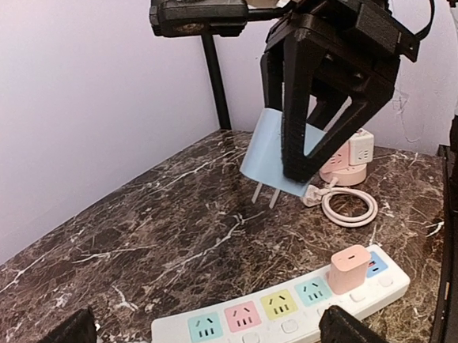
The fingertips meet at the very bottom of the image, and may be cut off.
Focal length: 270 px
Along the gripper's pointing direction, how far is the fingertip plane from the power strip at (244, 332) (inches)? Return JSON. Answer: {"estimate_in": 4.0}
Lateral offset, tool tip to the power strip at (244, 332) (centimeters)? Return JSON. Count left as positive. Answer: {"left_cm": -3.7}
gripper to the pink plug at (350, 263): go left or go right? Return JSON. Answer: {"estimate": "right"}
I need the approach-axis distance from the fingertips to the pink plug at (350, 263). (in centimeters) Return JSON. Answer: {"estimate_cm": 12.7}
